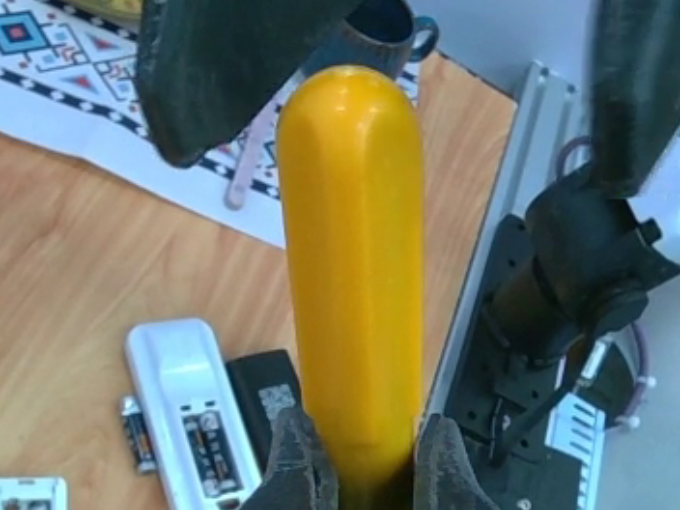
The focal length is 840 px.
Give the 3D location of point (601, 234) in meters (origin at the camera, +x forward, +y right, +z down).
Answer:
(0.464, 0.147, -0.011)

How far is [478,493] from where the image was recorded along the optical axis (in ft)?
0.337

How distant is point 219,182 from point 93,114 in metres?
0.087

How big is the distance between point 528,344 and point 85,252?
11.14 inches

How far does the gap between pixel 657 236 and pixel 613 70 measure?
40.1 centimetres

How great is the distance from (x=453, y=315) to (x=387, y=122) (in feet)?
1.607

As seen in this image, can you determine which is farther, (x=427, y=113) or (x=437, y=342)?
(x=427, y=113)

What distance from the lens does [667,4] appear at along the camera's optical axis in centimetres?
7.5

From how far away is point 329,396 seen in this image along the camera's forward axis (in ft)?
0.377

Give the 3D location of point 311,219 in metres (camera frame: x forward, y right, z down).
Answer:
(0.099, -0.003, -0.004)

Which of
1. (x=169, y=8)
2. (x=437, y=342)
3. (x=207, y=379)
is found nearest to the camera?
(x=169, y=8)

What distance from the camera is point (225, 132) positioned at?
0.105 m

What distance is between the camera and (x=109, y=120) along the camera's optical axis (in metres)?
0.543

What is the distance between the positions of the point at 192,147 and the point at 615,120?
0.049 meters

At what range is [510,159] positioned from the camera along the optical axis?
69.6 cm

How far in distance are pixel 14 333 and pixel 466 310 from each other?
29.1 centimetres

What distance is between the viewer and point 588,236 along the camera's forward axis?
46.8 cm

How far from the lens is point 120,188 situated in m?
0.525

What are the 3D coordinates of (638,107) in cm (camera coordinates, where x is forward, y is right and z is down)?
(7.4, 2.6, -1.3)

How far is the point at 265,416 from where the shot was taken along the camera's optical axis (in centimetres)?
45.9

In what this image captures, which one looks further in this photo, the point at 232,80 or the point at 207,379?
the point at 207,379

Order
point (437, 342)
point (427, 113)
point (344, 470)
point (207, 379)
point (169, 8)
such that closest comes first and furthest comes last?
point (169, 8)
point (344, 470)
point (207, 379)
point (437, 342)
point (427, 113)

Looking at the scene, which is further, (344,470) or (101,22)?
(101,22)
